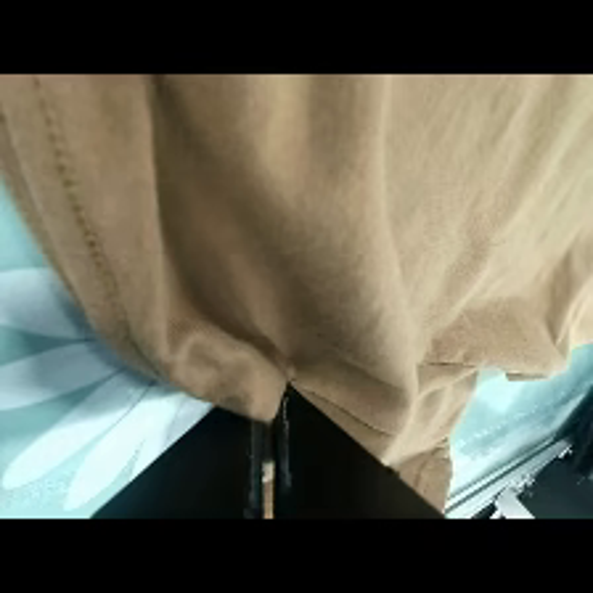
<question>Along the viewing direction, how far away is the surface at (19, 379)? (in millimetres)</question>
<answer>119mm.</answer>
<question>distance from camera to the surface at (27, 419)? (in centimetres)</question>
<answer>12.6cm.</answer>
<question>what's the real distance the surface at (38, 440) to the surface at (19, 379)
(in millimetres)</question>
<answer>19mm.</answer>
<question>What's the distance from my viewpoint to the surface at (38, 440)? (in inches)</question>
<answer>5.2in.</answer>
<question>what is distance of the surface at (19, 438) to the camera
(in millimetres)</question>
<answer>127mm.</answer>
